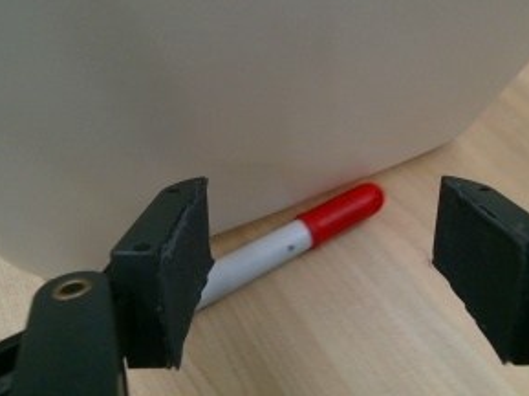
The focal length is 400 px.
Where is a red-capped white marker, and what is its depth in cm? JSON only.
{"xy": [324, 220], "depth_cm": 17.9}
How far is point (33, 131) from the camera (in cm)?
8.0
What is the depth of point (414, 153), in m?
0.21
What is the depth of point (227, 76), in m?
0.09
